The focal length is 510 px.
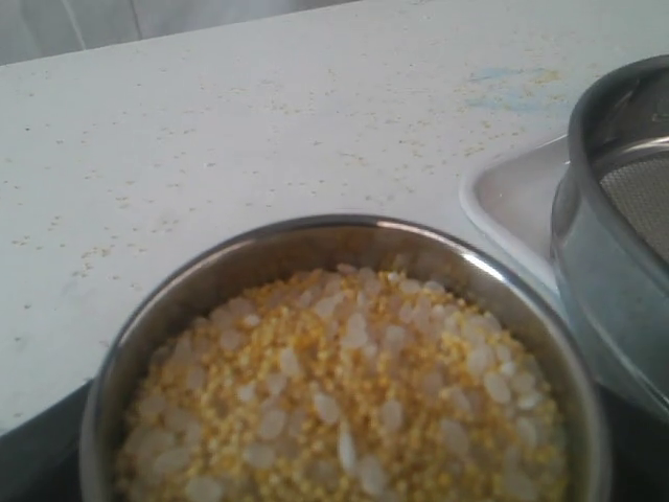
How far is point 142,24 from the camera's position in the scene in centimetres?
46.5

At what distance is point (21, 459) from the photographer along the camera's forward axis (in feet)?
0.206

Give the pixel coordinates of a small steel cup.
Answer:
(314, 231)

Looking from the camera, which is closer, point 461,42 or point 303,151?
point 303,151

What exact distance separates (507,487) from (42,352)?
0.174 meters

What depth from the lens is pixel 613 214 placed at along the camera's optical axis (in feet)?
0.461

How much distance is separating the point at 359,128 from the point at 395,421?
9.29 inches

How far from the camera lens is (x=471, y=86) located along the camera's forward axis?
32.5 centimetres

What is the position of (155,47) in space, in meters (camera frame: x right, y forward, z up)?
(-0.133, 0.389, 0.136)

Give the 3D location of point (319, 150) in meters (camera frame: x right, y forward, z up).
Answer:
(-0.007, 0.276, 0.042)

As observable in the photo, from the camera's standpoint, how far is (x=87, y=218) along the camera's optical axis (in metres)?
0.240

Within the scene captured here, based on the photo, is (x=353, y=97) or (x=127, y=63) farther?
(x=127, y=63)

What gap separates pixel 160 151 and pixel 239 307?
8.35 inches

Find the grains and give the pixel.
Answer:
(345, 409)

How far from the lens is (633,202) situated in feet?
0.733

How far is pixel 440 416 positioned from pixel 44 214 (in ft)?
0.753

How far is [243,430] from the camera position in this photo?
0.072m

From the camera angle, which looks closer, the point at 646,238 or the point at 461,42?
the point at 646,238

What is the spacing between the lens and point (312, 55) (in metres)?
0.367
